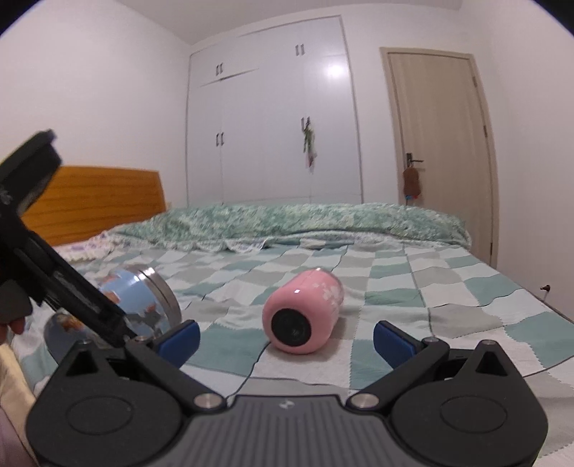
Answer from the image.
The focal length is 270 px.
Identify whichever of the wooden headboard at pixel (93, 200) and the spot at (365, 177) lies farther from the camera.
The spot at (365, 177).
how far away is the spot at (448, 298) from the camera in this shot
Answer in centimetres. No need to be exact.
38 centimetres.
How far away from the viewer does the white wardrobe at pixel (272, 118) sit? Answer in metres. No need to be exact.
2.20 metres.
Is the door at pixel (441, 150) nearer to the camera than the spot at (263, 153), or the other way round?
The door at pixel (441, 150).
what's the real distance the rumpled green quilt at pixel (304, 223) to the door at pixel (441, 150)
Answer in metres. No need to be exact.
1.60 metres.
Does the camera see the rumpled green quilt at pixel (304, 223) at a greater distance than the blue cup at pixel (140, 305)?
Yep.
